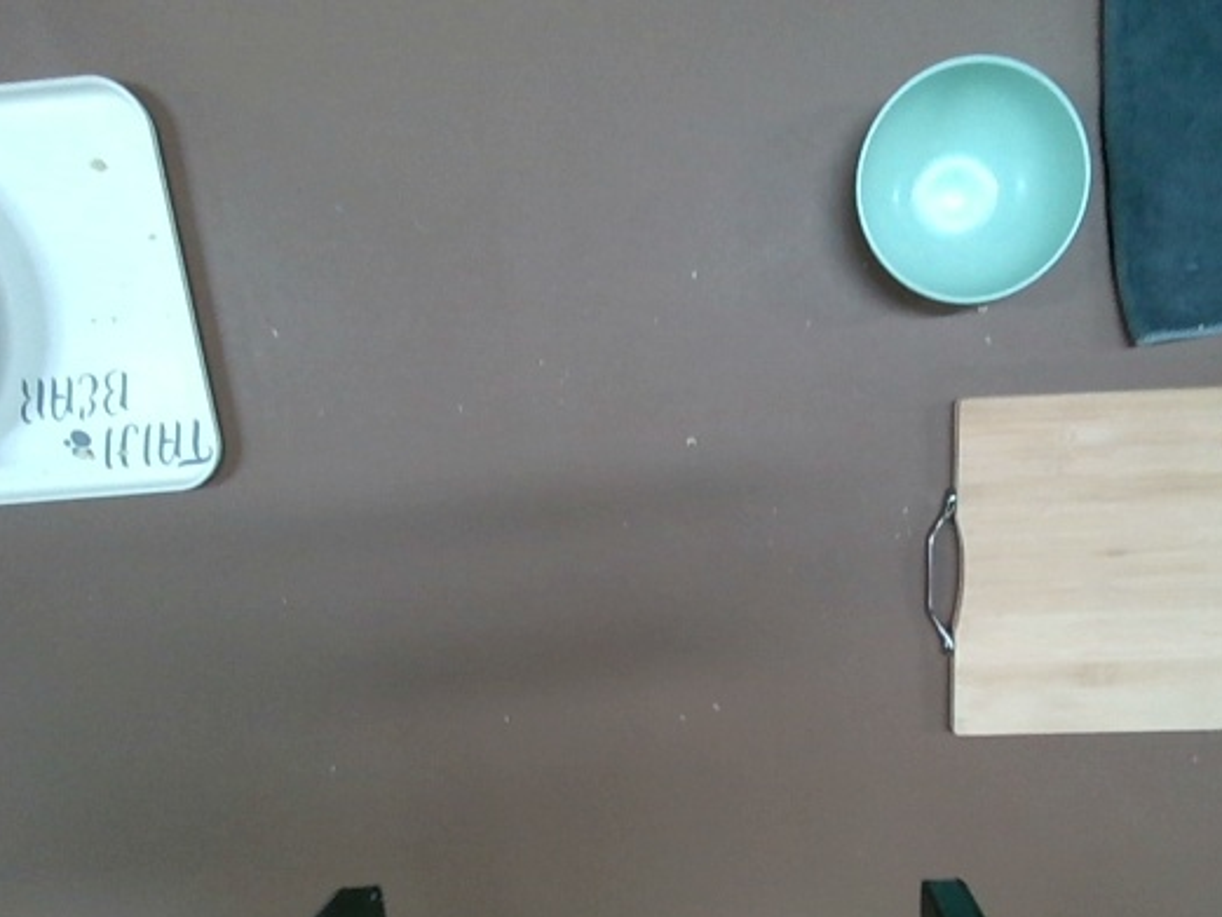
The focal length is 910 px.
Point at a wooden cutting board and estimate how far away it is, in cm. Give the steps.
Position in the image: (1136, 596)
Opposite edges: (1203, 389), (1208, 727)
Size in pixels = √((1208 − 1203)² + (727 − 389)²) = 338 px
Actual size ≈ 23.5 cm
Distance = focal length × actual size ÷ size in pixels = 910 × 23.5 ÷ 338 = 63.3 cm
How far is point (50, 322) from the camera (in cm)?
62.0
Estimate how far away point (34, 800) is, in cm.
71.4
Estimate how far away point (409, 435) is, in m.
0.628
